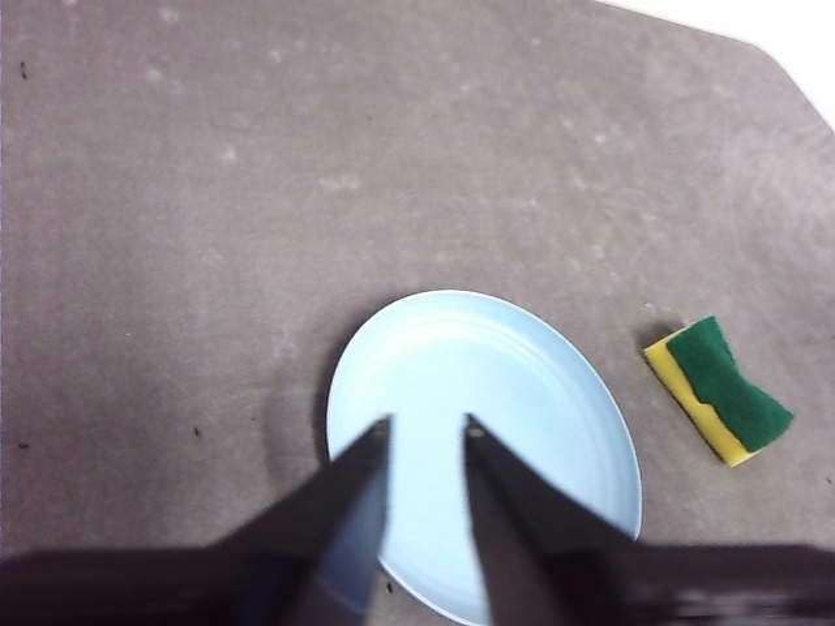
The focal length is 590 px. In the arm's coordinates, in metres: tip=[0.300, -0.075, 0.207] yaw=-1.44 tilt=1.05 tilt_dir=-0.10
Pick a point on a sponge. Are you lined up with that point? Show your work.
Sponge: pixel (732, 411)
Spot straight below the gripper: (432, 456)
Gap right in the image ≈ 0.308 m
Gap up in the image ≈ 0.155 m
Image right, in the arm's axes = (cos(yaw), sin(yaw)) = (cos(-1.44), sin(-1.44)) = (0.130, -0.991)
Image up, in the arm's axes = (-sin(yaw), cos(yaw)) = (0.991, 0.130)
Move = gap right × image right + gap up × image up = 0.308 × (0.130, -0.991) + 0.155 × (0.991, 0.130) = (0.194, -0.285) m
Target = tip + move = (0.300, -0.075) + (0.194, -0.285) = (0.494, -0.360) m
Distance to move = √(0.194² + (-0.285)²) = 0.345 m
Lined up (within 0.02 m)? 0.345 ≥ 0.02, so no
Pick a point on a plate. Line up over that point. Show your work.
Plate: pixel (441, 355)
Spot straight below the gripper: (432, 456)
Gap right in the image ≈ 0.086 m
Gap up in the image ≈ 0.161 m
Image right, in the arm's axes = (cos(yaw), sin(yaw)) = (cos(-1.44), sin(-1.44)) = (0.130, -0.991)
Image up, in the arm's axes = (-sin(yaw), cos(yaw)) = (0.991, 0.130)
Move = gap right × image right + gap up × image up = 0.086 × (0.130, -0.991) + 0.161 × (0.991, 0.130) = (0.171, -0.064) m
Target = tip + move = (0.300, -0.075) + (0.171, -0.064) = (0.471, -0.139) m
Distance to move = √(0.171² + (-0.064)²) = 0.183 m
Lined up before the move (within 0.02 m)? 0.183 ≥ 0.02, so no
